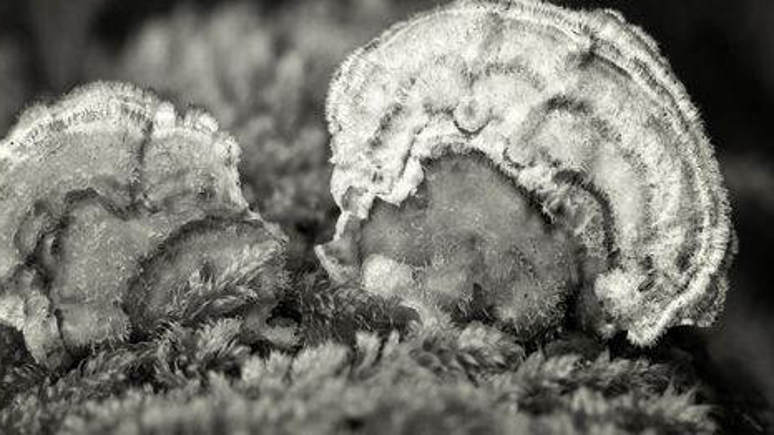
Jaw opening for the textured fungus rim at pixel (612, 52) (centimeters)? Round it. 4 cm
What's the depth to the textured fungus rim at pixel (612, 52) (centimeters)? Round it. 12 cm
